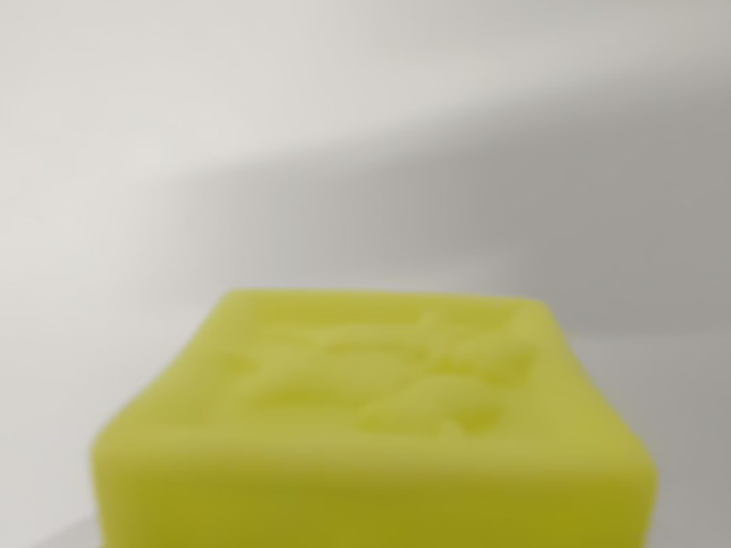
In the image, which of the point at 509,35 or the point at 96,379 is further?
the point at 96,379

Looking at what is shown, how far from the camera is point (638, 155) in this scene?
7.28 inches

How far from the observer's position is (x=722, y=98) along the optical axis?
0.180 m

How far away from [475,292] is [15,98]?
13.5 centimetres

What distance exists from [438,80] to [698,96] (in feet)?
0.225

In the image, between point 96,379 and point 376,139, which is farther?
point 96,379

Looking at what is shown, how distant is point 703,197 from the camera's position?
0.187 meters

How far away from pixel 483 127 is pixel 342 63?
1.62 inches

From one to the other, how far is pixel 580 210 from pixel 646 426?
7.1 cm

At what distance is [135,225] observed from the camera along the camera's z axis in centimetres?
19.4

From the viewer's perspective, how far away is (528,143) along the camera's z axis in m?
0.185

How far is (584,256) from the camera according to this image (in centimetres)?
19.3

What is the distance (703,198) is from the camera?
0.187 metres

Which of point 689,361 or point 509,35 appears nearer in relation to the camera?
point 509,35

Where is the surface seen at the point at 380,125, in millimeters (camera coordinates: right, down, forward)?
(4, -40, 185)

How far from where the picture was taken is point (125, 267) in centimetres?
19.8

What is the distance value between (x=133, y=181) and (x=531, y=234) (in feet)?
0.365

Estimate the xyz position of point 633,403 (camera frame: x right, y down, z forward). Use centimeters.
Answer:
(8.1, 3.9, 20.4)

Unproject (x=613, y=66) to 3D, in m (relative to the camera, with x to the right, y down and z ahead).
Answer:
(0.065, -0.054, 0.179)

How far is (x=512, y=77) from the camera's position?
18.0 cm

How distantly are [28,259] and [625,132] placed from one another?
170 mm
